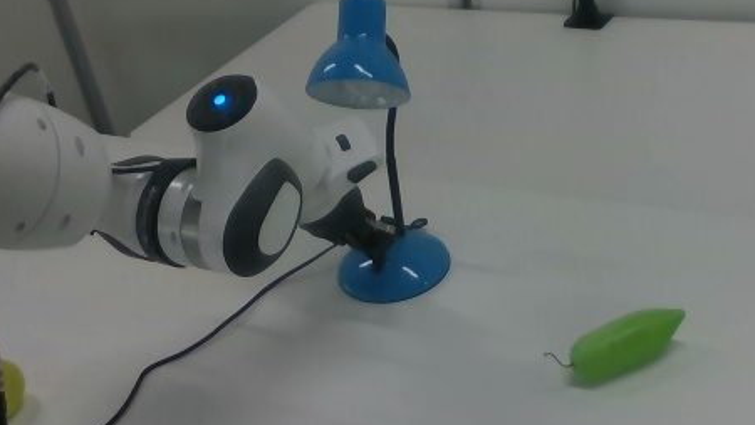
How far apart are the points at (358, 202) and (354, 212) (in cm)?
1.2
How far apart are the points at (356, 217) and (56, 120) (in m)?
0.42
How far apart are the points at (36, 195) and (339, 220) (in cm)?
41.8
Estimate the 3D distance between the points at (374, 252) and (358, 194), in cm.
12.3
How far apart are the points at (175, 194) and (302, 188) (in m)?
0.13
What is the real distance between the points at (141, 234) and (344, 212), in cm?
21.7
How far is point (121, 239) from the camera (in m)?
0.95
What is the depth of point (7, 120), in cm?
67.3
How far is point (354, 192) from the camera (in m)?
1.09
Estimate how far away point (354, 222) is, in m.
1.10
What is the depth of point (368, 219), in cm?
111.7
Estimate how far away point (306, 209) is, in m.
1.03
